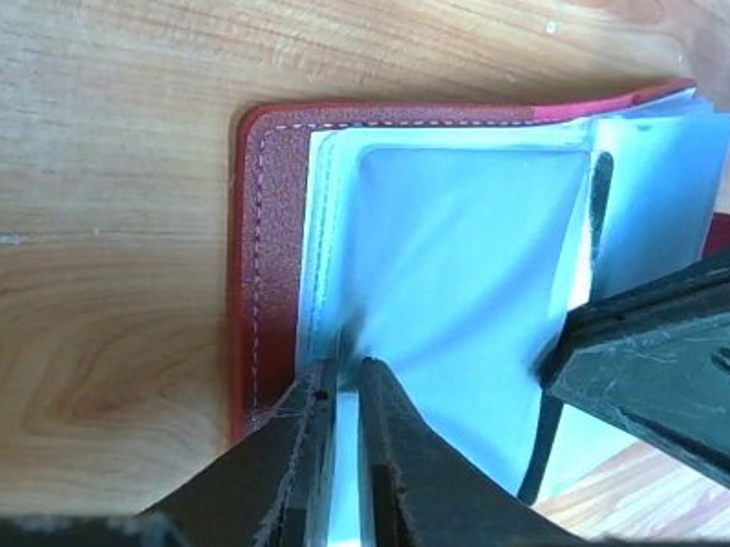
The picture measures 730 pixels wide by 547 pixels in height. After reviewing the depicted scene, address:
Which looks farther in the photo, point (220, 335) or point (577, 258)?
point (577, 258)

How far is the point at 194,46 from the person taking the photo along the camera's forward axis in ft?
0.375

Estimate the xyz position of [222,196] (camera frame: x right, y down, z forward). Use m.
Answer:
(-0.023, -0.012, 0.126)

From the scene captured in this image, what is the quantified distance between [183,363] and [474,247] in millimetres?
61

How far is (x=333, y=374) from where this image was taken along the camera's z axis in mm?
134

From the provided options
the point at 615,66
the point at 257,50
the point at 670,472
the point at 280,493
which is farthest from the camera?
the point at 670,472

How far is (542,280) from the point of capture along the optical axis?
168mm

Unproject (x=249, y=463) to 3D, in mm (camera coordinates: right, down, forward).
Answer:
(-14, 22, 92)

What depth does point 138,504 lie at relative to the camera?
133mm

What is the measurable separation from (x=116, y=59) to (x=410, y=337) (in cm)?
7.5

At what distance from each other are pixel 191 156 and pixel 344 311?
0.041 meters

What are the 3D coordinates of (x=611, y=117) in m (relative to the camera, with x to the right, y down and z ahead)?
(0.055, -0.035, 0.178)

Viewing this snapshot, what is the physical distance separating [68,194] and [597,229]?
115 millimetres

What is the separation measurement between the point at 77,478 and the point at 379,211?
0.067m

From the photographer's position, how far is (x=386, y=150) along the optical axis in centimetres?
13.9

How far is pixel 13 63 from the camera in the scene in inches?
3.82

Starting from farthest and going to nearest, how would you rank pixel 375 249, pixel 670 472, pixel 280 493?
pixel 670 472 → pixel 375 249 → pixel 280 493

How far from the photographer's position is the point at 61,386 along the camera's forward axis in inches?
4.56

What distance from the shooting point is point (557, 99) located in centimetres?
18.6

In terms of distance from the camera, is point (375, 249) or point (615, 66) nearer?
point (375, 249)

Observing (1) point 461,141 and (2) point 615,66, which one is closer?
(1) point 461,141

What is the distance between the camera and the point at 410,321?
0.152 m
